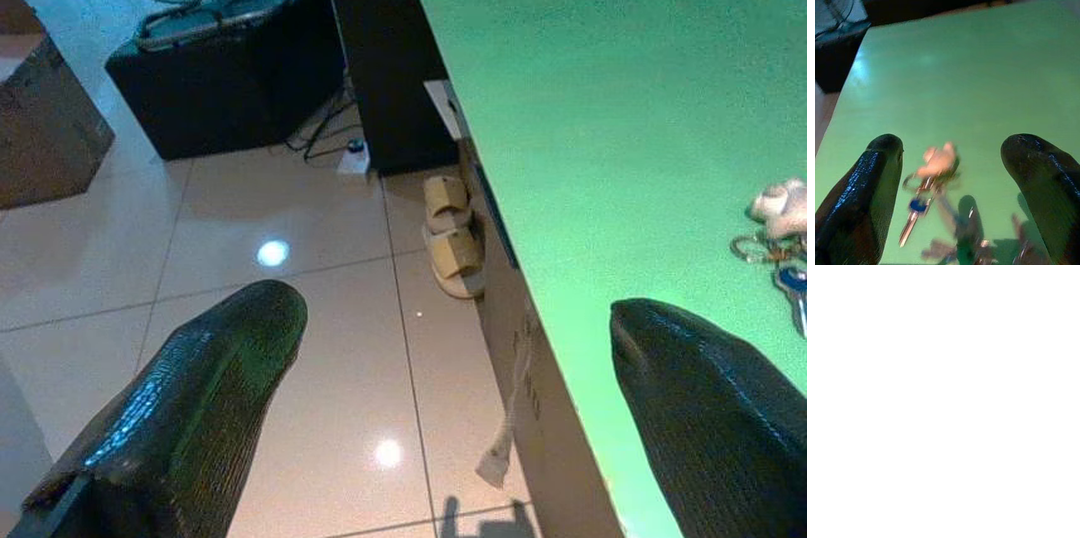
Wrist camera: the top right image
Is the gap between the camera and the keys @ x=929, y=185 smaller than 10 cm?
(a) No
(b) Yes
a
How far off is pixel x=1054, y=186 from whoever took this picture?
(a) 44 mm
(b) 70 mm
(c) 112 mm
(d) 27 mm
b
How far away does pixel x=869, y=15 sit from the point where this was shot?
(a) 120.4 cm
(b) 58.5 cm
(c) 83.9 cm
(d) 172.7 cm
c
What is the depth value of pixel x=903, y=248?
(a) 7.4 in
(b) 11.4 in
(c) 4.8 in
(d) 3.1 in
a
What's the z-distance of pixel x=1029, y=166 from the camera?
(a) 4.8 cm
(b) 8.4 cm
b
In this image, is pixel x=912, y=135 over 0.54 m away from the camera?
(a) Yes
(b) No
b
